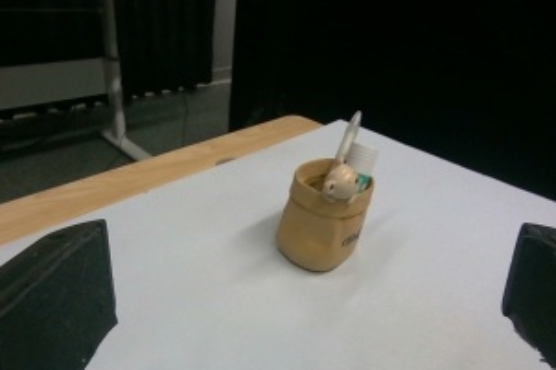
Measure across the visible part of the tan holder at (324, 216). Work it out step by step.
True size: about 6.9 cm
Edges: (288, 203), (362, 228)
Size in the image = sqrt((362 - 288)^2 + (228 - 203)^2) = 78 px
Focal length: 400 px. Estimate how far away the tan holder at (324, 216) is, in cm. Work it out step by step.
Depth = focal length * true size / size in the image = 400 * 6.9 / 78 = 35.4 cm
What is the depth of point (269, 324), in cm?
30.8
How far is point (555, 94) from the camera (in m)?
0.76
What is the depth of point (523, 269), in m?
0.08
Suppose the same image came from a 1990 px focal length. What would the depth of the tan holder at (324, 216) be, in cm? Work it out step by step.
Depth = focal length * true size / size in the image = 1990 * 6.9 / 78 = 176.0 cm
